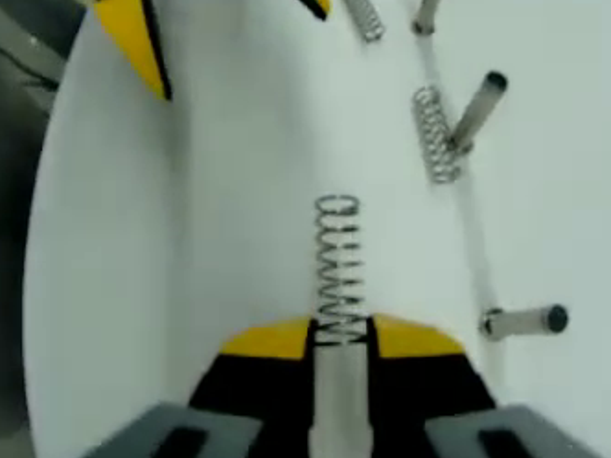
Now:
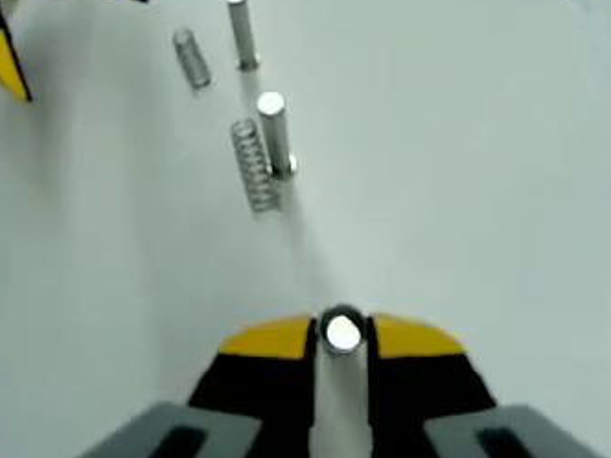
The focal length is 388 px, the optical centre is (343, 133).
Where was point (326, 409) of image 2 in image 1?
hidden
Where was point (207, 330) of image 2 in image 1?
[367, 300]
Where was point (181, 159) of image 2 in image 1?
[353, 112]
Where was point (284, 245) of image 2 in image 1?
[457, 222]
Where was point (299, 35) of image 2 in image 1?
[471, 12]
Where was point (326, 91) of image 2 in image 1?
hidden
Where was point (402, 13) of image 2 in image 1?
[561, 15]
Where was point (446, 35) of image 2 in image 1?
[598, 47]
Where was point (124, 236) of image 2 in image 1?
[279, 185]
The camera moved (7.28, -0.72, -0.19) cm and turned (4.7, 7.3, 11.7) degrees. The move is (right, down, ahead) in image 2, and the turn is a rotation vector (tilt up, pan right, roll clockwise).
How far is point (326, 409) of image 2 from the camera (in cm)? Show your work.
Match in image 1: hidden, so can't triangulate
Estimated depth ≈ 14.4 cm
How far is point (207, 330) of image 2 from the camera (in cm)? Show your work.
Match in image 1: (367, 300)
Lens distortion: too large to triangulate
Estimated depth ≈ 16.2 cm
